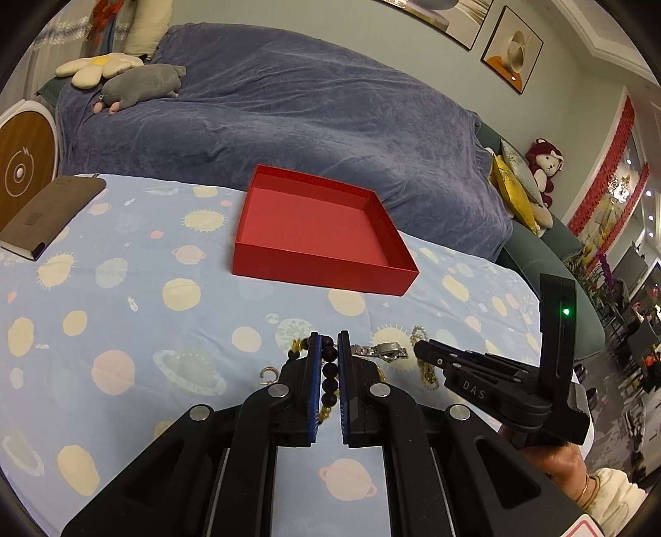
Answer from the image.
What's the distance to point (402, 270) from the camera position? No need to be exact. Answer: 33 centimetres
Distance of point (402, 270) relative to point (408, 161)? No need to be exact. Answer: 90 centimetres
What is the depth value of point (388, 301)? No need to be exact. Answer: 35 centimetres
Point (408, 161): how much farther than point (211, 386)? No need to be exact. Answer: 84 centimetres
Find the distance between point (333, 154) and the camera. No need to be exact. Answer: 81 centimetres
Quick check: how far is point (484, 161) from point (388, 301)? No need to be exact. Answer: 151 centimetres
